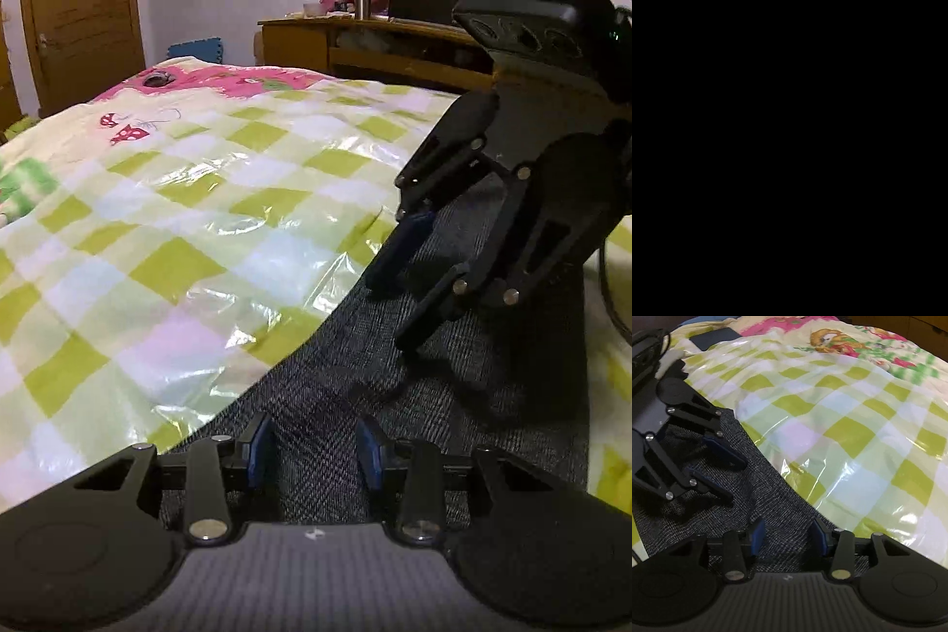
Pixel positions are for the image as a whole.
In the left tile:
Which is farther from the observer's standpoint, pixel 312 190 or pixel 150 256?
pixel 312 190

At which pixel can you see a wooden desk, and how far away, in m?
(359,43), 1.045 m

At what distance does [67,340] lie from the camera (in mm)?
204

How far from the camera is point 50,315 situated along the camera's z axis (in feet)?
0.71

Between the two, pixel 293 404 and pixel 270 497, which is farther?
pixel 293 404

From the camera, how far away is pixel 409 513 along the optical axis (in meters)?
0.06

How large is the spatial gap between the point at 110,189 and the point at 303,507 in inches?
15.14

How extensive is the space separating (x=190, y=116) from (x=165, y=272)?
0.38 meters

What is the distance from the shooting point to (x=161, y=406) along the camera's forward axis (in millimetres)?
175

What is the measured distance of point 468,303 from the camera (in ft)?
0.49

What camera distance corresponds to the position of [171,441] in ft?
0.53

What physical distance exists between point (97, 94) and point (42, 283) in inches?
105.36

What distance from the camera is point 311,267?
25.5 cm

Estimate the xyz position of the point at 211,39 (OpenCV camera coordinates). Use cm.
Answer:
(-65.9, -179.2, 175.1)

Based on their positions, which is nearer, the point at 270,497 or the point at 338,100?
the point at 270,497

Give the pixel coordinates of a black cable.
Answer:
(617, 322)

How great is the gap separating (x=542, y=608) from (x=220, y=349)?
0.635 ft

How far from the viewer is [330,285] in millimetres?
244

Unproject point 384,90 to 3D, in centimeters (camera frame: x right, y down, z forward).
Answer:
(14.2, -47.5, 64.2)
